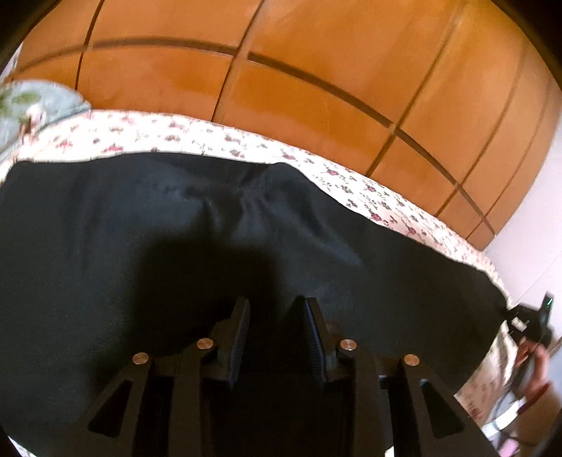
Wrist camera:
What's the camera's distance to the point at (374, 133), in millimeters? 429 millimeters
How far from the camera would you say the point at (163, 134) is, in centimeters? 25.0 centimeters
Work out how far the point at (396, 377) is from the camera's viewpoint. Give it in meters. 0.059 meters
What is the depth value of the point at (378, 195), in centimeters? 39.8 centimeters
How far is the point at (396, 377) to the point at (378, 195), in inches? 15.8 inches
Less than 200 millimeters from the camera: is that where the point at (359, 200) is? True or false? False
